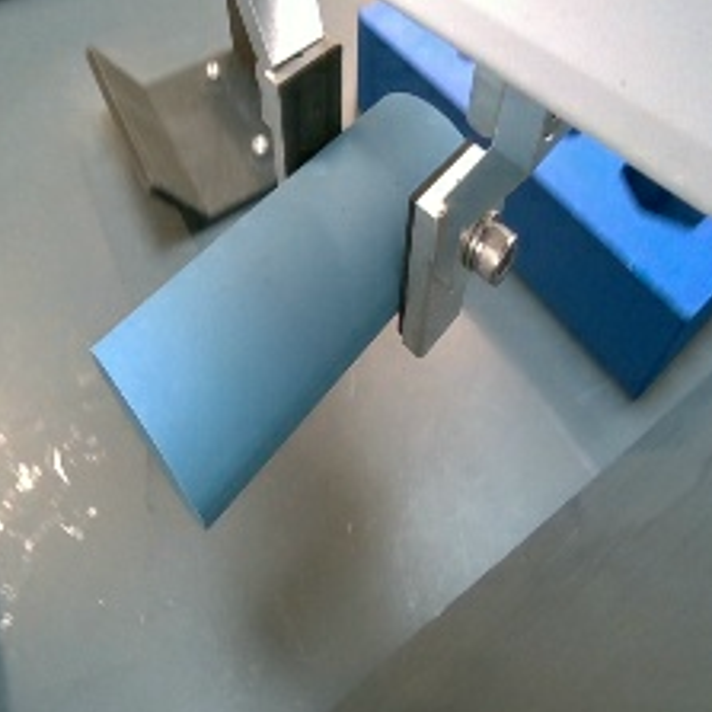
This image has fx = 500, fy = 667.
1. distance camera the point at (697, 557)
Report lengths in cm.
I'd say 16.1 centimetres.
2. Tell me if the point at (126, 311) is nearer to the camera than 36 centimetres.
yes
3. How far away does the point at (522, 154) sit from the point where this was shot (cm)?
Roughly 10.5 centimetres from the viewpoint.
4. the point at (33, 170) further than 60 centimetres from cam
no
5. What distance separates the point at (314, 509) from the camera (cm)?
It's roughly 21.8 centimetres from the lens.
